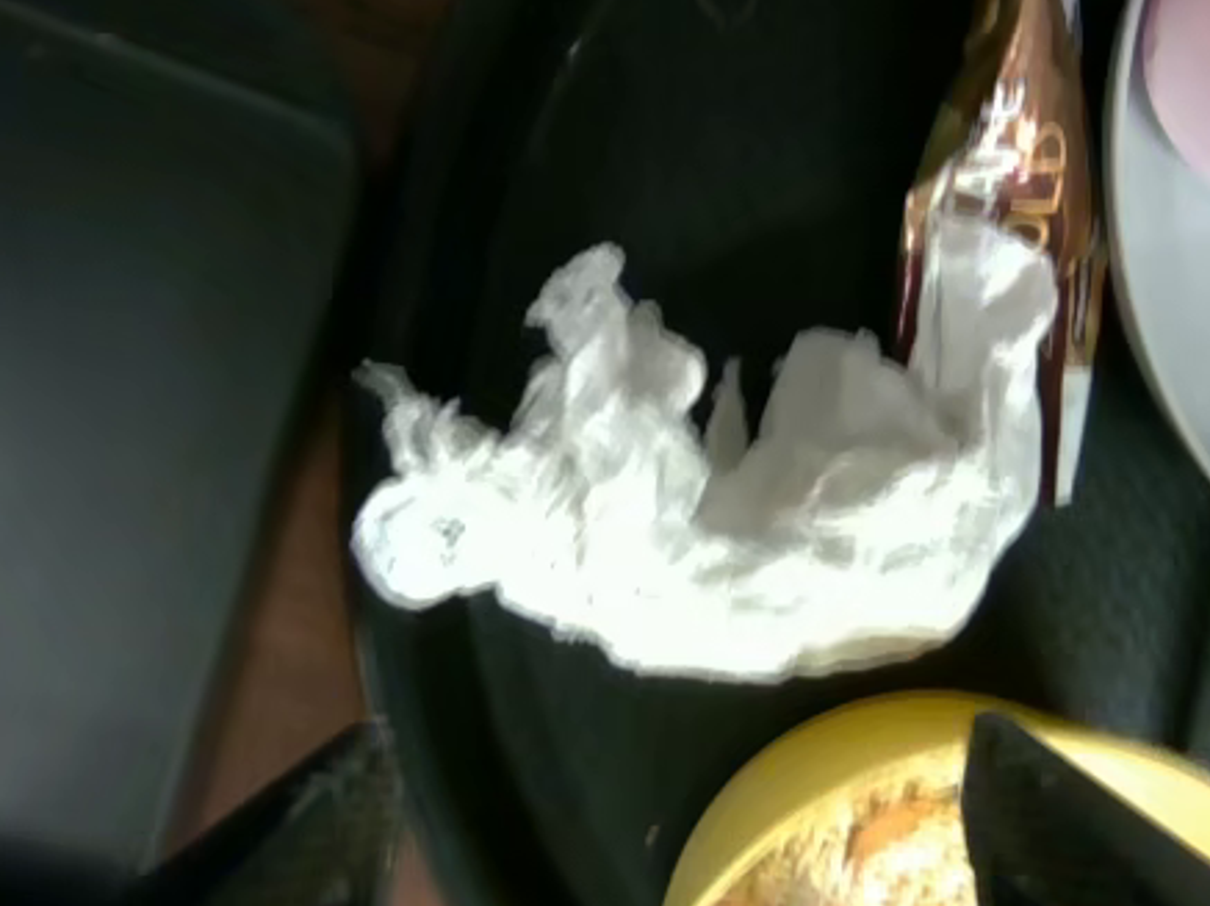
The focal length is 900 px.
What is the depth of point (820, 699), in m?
0.180
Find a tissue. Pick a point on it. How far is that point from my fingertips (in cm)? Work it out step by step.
Where the fingertips would meet: pixel (681, 764), depth ≈ 9.5 cm
Tissue: pixel (762, 558), depth ≈ 13.2 cm
Forward = object depth − fingertip depth = 13.2 − 9.5 = 3.7 cm
Right of the fingertips ≈ 1.2 cm
Down from the fingertips ≈ -1.7 cm
Distance = √(forward² + right² + down²) = √(3.7² + 1.2² + (-1.7)²) = 4.2 cm
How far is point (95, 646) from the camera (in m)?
0.167
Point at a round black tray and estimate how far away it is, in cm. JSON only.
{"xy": [682, 98], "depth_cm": 16.4}
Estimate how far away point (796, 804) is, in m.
0.138
